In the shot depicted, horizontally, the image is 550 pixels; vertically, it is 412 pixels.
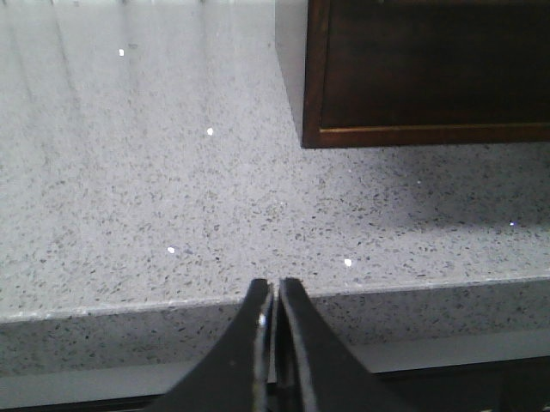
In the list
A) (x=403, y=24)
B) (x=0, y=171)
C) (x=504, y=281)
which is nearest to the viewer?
(x=504, y=281)

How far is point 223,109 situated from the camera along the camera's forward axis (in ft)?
1.105

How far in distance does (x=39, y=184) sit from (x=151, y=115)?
0.104 metres

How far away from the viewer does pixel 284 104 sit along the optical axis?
34.7cm

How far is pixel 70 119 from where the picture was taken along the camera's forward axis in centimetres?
31.9

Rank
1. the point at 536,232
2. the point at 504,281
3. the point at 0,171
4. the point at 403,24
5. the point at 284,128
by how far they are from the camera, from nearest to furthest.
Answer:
1. the point at 504,281
2. the point at 536,232
3. the point at 403,24
4. the point at 0,171
5. the point at 284,128

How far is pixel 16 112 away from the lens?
328mm

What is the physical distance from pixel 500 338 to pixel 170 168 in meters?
0.204

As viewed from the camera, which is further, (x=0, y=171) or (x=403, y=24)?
(x=0, y=171)

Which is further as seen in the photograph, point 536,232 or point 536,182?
point 536,182

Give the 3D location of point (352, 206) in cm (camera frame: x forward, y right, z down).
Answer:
(23.5, 4.3, 1.0)

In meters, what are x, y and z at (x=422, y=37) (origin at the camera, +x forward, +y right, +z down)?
(0.246, 0.085, -0.087)

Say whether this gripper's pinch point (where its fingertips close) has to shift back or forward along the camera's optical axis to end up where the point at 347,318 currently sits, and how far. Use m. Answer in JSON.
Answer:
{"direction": "forward", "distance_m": 0.079}

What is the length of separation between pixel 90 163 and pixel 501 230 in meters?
0.241

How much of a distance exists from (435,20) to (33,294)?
247 mm

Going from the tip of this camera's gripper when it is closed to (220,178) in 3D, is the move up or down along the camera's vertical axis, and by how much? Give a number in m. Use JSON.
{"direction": "up", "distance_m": 0.040}

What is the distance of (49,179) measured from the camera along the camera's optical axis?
0.255 m

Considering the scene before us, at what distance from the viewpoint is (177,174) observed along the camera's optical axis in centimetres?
26.0

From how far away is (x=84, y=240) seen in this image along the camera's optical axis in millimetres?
212

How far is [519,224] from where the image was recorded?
22.4 centimetres

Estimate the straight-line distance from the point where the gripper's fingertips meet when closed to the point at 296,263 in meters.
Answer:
0.084

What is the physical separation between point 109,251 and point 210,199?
60mm

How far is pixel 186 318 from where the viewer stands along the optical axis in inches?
7.22

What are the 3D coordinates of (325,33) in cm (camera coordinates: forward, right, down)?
(23.8, 2.8, -8.7)

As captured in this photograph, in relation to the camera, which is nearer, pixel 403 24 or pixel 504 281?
pixel 504 281

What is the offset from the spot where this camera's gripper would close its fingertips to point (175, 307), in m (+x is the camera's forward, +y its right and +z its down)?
(0.064, -0.042, 0.018)

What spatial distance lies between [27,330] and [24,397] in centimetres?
4.7
